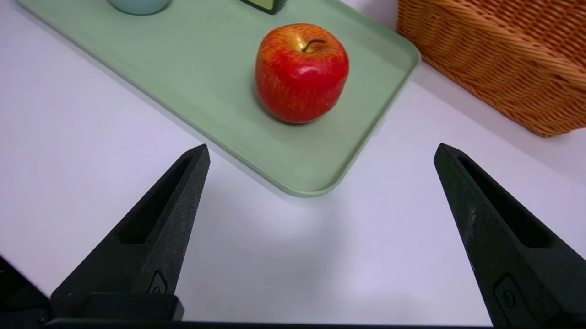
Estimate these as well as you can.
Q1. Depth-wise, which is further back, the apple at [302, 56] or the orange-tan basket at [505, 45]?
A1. It would be the orange-tan basket.

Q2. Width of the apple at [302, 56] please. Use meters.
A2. Probably around 0.07 meters.

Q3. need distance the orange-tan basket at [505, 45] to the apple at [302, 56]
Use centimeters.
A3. The distance is about 21 centimeters.

